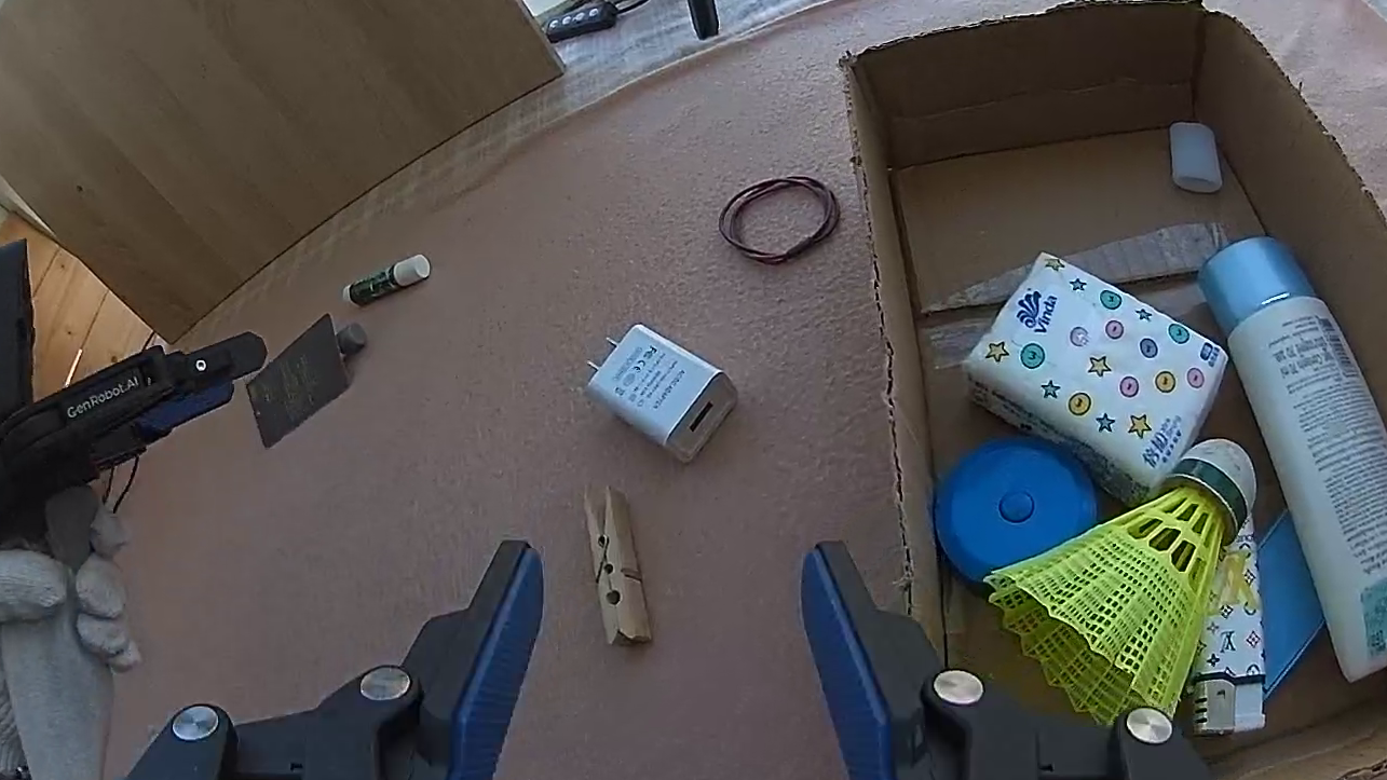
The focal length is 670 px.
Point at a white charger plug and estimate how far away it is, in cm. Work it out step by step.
Position in the image: (664, 391)
Endpoints: (609, 352), (718, 427)
Span in pixels = √((718 - 609)² + (427 - 352)²) = 132 px
True span ≈ 5.3 cm
Distance from the camera = focal length × true span / span in pixels = 670 × 5.3 / 132 = 26.9 cm
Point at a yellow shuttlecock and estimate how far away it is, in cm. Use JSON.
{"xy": [1115, 599], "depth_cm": 11.5}
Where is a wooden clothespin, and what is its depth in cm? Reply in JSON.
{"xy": [619, 566], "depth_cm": 23.2}
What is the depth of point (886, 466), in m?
0.218
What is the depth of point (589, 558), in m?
0.252
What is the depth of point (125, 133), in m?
0.418
